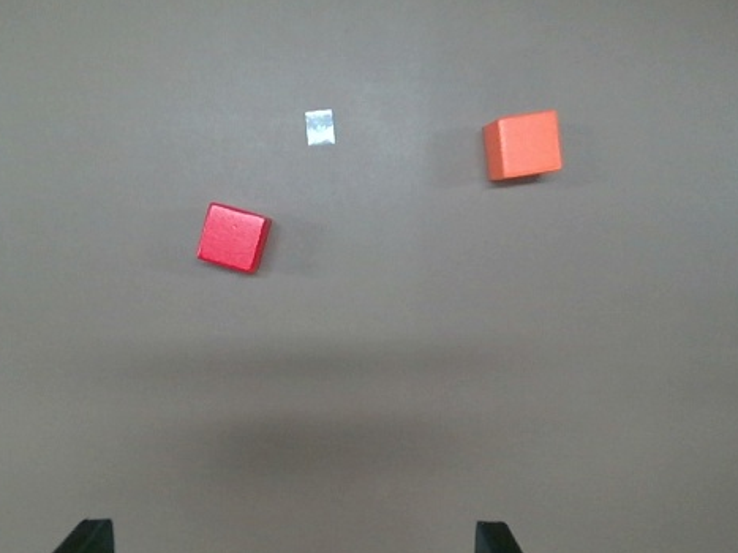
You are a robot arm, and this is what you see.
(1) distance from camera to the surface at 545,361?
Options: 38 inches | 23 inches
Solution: 23 inches
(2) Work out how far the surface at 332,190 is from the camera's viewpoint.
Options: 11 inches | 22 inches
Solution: 22 inches
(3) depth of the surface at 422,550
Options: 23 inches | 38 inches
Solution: 23 inches
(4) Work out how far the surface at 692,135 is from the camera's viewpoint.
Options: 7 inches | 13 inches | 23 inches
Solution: 23 inches
